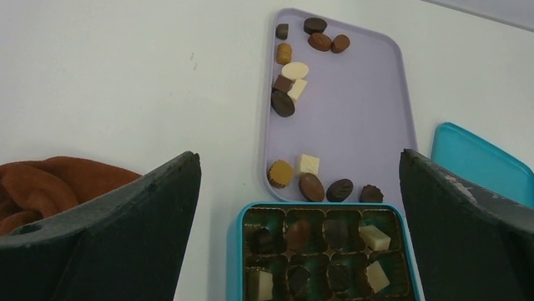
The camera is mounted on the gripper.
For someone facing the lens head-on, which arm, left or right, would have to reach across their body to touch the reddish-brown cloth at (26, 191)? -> left
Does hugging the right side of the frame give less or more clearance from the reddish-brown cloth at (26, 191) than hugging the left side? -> more
